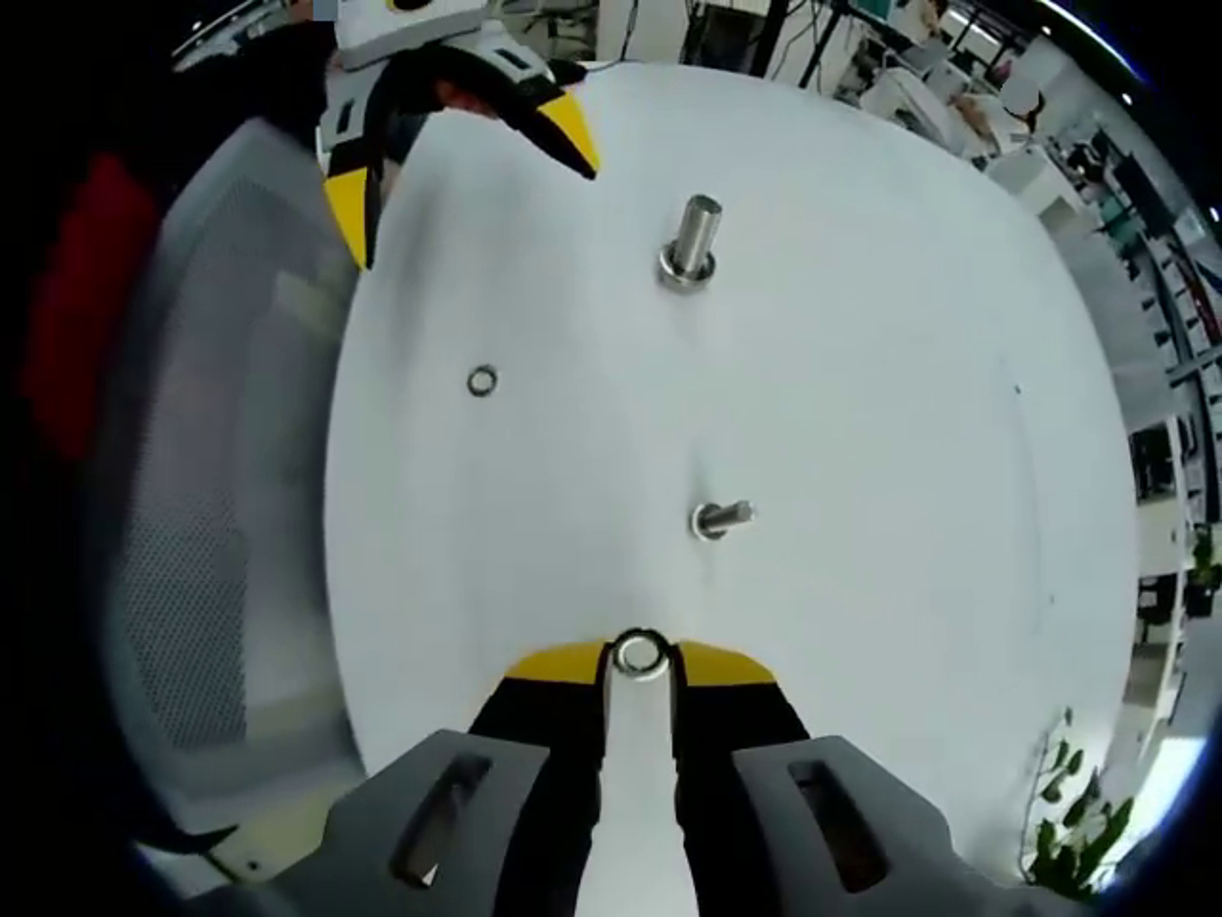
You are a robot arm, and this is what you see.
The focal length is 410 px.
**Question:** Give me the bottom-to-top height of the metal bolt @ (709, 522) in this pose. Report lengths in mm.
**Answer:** 60 mm

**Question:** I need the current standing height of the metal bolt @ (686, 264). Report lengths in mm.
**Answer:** 67 mm

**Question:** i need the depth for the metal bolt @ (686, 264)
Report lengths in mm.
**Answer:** 222 mm

